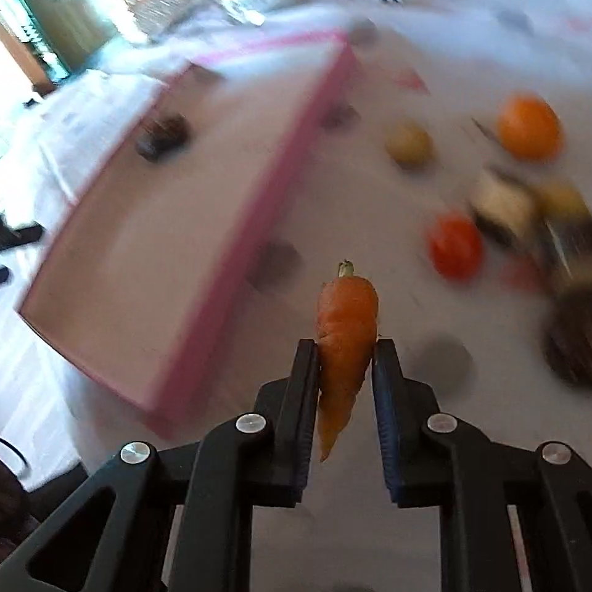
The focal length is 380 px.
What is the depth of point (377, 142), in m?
0.237
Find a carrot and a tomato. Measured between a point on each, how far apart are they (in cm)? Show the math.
Carrot: pixel (347, 301), depth: about 11.6 cm
Tomato: pixel (453, 237), depth: about 16.2 cm
Gap across the image: about 5.2 cm
Depth gap = 16.2 - 11.6 = 4.6 cm
Total distance = sqrt(gap across the image^2 + depth gap^2) = sqrt(5.2^2 + 4.6^2) = 6.9 cm
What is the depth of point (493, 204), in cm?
16.5
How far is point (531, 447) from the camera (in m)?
0.126
